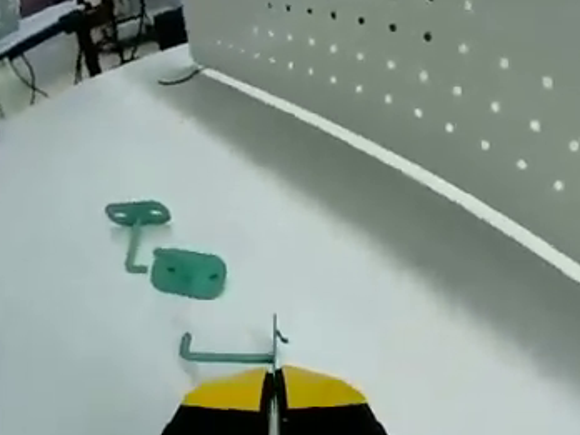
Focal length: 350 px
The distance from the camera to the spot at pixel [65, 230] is 219 millimetres.
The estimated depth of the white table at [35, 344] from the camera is 151 millimetres.
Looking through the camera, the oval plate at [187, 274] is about 183 millimetres away.
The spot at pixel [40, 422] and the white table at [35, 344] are 49 millimetres apart.
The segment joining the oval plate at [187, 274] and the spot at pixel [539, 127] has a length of 206 millimetres.
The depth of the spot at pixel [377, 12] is 192 millimetres.
